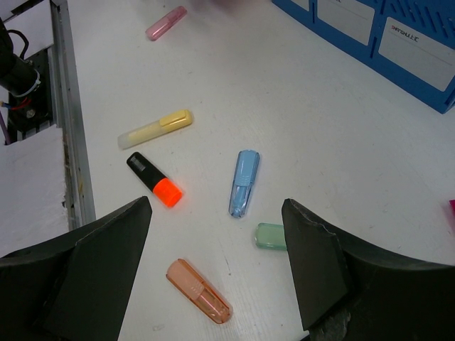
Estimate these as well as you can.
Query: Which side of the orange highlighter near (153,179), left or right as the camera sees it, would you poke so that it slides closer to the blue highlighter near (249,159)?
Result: left
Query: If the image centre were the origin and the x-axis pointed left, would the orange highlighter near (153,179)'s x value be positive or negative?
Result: positive
